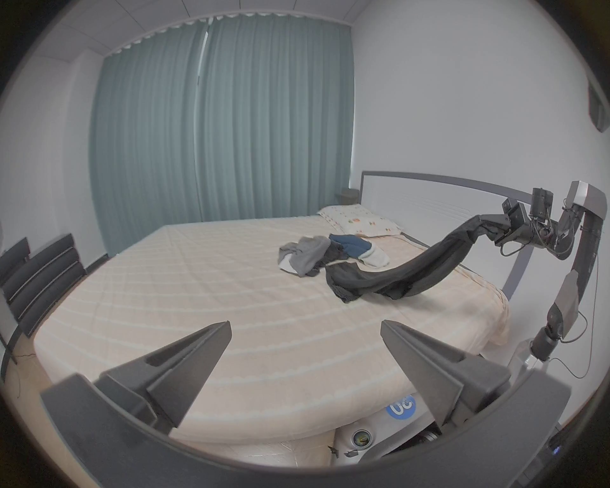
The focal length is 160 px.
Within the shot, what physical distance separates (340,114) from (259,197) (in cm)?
131.6

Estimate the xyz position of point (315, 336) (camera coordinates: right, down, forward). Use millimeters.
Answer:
(30, 241, 394)

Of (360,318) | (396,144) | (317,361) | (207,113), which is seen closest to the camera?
(317,361)

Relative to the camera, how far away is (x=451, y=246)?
0.31 m

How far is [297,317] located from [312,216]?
1.21m

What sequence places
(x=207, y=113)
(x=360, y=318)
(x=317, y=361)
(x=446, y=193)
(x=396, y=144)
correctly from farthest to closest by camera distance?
(x=207, y=113) → (x=396, y=144) → (x=446, y=193) → (x=360, y=318) → (x=317, y=361)

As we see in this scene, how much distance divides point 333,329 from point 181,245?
995mm

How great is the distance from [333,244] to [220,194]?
56.40 inches

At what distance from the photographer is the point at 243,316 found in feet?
1.45

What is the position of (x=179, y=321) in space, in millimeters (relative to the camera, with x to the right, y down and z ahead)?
(-370, 230, 388)

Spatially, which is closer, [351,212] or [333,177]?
[351,212]

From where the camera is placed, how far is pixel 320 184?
6.033ft

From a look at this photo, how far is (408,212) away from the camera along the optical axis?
101.6cm

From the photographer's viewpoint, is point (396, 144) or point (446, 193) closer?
point (446, 193)

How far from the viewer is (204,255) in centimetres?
77.4

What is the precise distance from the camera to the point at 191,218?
159.2 centimetres

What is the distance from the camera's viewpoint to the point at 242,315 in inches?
17.42

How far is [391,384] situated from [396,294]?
0.902ft

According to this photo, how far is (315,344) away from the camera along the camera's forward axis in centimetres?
37.1

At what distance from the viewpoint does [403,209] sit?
105.8 centimetres

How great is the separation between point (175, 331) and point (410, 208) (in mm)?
1344

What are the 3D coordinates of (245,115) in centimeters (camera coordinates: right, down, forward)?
(-58.6, -128.1, 133.5)
